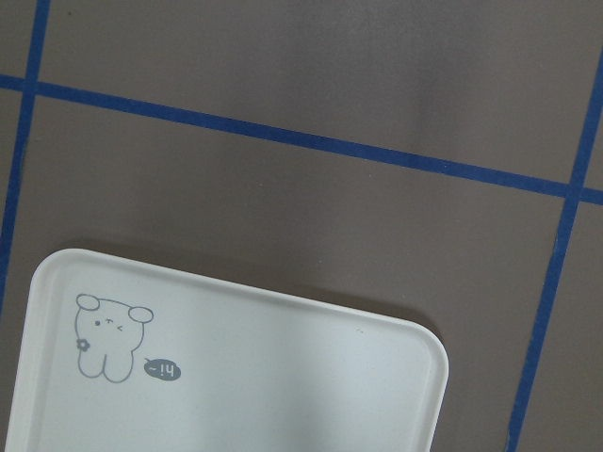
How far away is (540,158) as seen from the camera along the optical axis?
1.017 feet

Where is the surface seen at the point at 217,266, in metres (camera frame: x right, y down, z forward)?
(-0.064, 0.032, 0.327)

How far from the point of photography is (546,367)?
0.32 m

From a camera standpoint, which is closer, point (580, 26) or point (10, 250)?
point (580, 26)

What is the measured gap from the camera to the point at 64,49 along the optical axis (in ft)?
1.05

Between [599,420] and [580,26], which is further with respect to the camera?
[599,420]

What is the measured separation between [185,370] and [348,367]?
12.4cm

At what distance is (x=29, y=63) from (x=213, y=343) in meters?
0.25

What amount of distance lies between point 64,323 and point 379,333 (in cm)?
23.8

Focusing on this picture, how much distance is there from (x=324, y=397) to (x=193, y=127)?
0.736ft

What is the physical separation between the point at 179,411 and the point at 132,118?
0.23 meters

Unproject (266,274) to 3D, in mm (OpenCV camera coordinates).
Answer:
(-27, 38, 326)

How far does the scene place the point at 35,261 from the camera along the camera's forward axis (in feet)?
1.09

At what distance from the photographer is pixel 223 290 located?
12.75 inches

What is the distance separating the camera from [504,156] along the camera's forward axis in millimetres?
311

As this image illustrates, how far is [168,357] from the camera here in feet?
1.08

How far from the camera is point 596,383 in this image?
321mm

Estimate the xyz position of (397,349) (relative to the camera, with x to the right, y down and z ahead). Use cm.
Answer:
(7.1, 9.3, 32.2)

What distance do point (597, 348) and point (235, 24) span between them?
0.36 meters

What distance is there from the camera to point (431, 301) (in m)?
0.32
